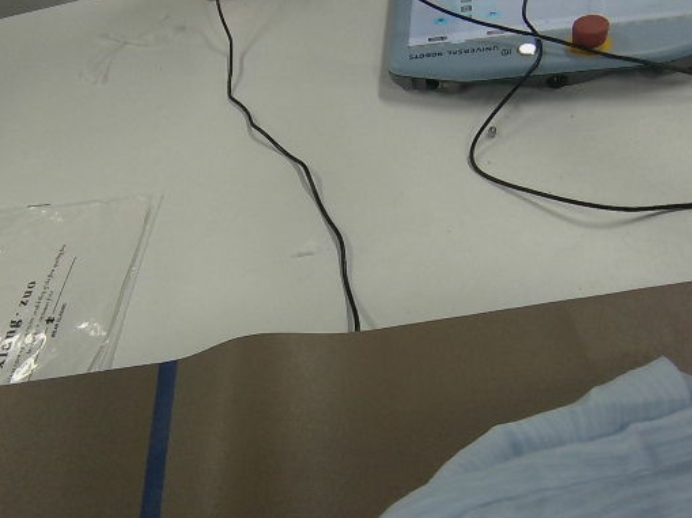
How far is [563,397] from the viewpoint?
0.279 meters

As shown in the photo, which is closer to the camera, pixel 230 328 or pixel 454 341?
pixel 454 341

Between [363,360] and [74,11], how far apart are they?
0.770 m

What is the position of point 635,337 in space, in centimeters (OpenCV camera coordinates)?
(13.0, 3.6, 29.1)

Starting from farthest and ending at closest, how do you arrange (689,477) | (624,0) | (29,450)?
1. (624,0)
2. (29,450)
3. (689,477)

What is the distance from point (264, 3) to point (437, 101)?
303mm

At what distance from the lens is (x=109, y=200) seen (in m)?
0.580

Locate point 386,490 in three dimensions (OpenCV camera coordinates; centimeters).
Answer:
(1.7, 9.7, 26.5)

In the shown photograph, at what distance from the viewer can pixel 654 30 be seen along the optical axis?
0.553 metres

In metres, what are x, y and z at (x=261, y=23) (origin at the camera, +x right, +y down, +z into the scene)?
(-0.099, -0.275, 0.740)

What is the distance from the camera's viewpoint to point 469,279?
45.7 cm

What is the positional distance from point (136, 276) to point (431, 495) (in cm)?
36.1

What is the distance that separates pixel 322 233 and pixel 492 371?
0.245 meters

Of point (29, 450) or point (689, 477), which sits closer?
point (689, 477)

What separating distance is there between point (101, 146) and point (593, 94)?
1.548ft

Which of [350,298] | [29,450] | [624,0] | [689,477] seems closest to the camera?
[689,477]

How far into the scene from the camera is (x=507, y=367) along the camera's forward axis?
292 millimetres

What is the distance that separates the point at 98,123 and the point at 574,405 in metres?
0.582

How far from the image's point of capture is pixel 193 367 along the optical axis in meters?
0.317

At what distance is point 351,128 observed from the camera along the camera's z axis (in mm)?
588

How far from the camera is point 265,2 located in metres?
0.771

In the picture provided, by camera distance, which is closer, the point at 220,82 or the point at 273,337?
the point at 273,337

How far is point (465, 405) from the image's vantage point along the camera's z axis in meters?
0.284
